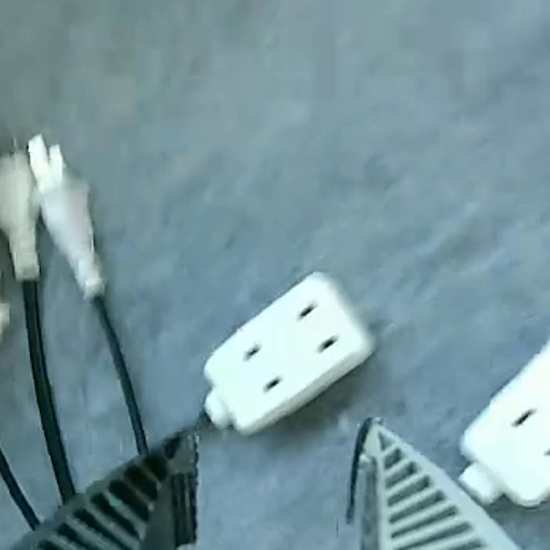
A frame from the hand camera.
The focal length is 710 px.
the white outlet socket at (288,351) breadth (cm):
3.2
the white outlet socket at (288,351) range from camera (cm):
22.4
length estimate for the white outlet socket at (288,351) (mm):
60
